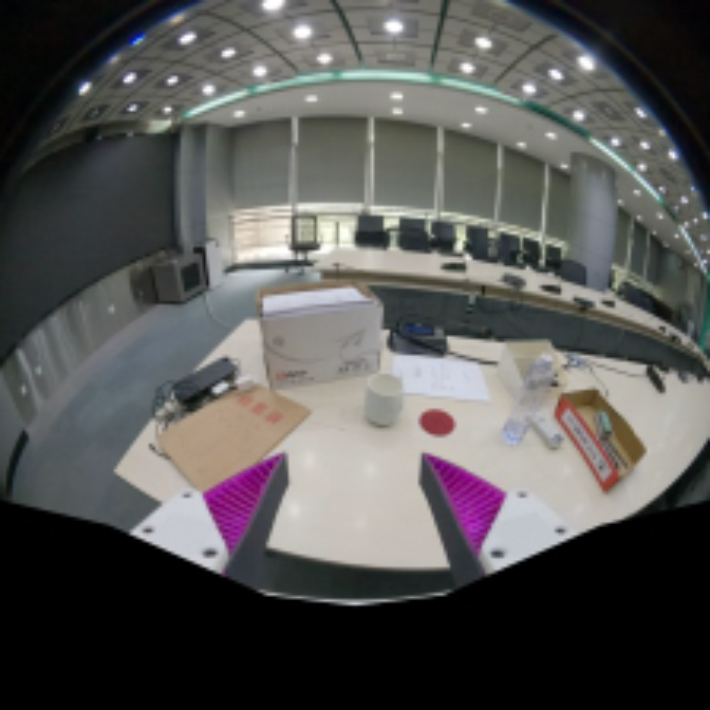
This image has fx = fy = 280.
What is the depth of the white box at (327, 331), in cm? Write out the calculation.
Real size: about 30.3 cm
Edge pixels: (264, 340), (381, 324)
Size in the image = sqrt((381 - 264)^2 + (340 - 324)^2) = 118 px
Distance = focal length * real size / size in the image = 280 * 30.3 / 118 = 71.9 cm
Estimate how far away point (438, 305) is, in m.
2.159
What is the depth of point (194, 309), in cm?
327.6
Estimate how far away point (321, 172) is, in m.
4.360
